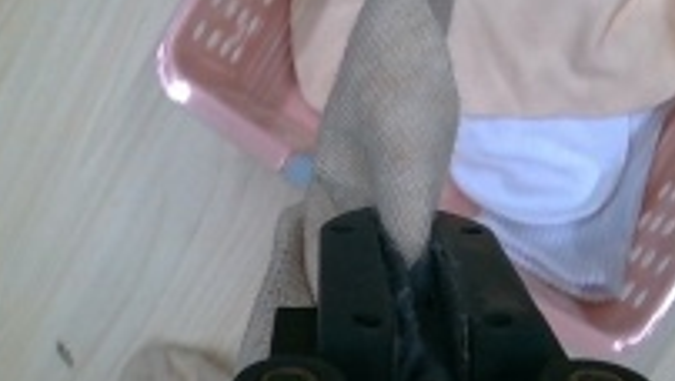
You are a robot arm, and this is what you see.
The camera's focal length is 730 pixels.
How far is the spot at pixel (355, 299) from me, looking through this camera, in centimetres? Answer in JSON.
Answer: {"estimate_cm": 8.8}
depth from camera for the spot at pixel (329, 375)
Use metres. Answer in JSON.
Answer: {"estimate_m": 0.074}
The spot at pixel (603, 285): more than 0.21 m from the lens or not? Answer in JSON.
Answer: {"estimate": true}
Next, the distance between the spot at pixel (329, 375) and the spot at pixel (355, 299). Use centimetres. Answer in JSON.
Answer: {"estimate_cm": 1.5}
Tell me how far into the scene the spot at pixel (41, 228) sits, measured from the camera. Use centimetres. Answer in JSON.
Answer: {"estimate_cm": 37.8}
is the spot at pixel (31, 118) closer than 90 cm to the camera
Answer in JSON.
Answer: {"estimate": true}
